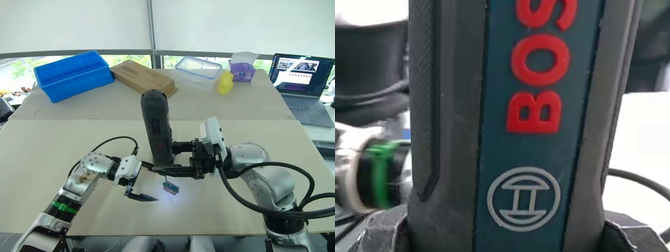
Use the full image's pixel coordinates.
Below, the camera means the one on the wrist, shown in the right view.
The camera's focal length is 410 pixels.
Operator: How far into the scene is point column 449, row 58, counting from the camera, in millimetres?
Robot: about 61 millimetres
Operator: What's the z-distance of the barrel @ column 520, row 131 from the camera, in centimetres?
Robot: about 6.2 centimetres
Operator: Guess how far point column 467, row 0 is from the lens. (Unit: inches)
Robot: about 2.4 inches
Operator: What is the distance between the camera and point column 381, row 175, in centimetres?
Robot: about 28.6 centimetres
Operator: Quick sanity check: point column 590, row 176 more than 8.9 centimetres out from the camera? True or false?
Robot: false
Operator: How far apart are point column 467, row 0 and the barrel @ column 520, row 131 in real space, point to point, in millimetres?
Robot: about 20 millimetres
